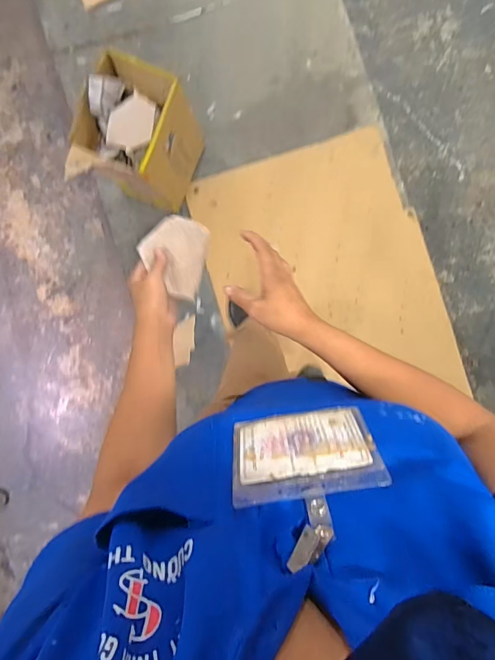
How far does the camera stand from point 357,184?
1.331 m

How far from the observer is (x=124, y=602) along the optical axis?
0.201m

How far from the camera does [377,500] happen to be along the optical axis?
0.769ft

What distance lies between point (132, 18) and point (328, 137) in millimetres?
791

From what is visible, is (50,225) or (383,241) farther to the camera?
(50,225)

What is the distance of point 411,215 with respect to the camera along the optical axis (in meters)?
1.296

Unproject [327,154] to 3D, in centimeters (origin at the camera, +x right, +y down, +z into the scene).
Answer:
(27.7, -60.8, 135.4)

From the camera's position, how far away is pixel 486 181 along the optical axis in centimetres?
181.2

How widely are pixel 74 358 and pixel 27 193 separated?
829mm

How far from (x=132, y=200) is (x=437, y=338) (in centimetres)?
114.5

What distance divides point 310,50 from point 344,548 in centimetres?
155.0

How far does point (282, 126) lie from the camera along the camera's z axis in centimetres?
136.7

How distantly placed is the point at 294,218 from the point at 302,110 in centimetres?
38.0

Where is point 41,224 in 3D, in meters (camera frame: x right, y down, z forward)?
(-0.995, -0.514, 1.998)

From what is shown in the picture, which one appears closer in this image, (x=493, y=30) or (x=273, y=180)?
(x=273, y=180)

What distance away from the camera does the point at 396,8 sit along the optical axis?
1.853m

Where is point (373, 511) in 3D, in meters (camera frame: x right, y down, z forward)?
(0.073, 0.105, 0.228)

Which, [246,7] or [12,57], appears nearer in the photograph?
[246,7]

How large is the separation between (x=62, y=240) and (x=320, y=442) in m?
2.005

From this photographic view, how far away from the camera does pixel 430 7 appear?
1.843m

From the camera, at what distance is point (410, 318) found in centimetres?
131.5
